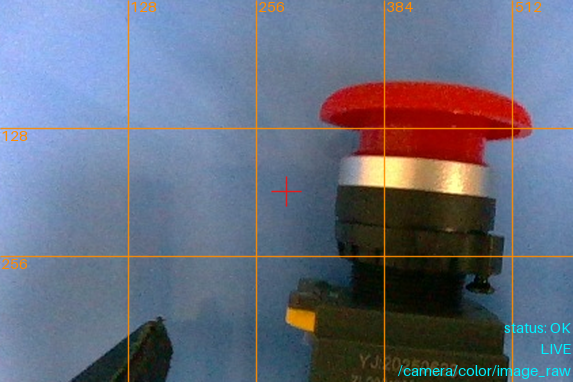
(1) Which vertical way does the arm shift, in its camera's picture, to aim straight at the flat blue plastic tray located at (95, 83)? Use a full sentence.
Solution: To line up on the flat blue plastic tray located at (95, 83), the camera view shows the gripper should go up.
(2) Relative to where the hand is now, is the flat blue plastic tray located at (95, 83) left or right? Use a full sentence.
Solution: Relative to the gripper, the flat blue plastic tray located at (95, 83) is on the left.
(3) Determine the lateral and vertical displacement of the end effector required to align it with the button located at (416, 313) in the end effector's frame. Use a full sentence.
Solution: To line the gripper up with the button located at (416, 313), it should move 0.5 centimetres to the right and 1.2 centimetres up.
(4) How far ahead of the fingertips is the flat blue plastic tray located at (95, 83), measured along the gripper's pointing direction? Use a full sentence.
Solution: For the fingertips to be even with the flat blue plastic tray located at (95, 83), the arm must advance 4.6 centimetres.
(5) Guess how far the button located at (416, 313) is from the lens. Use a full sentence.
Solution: Seen from the camera, the button located at (416, 313) lies at a depth of 8.6 centimetres.
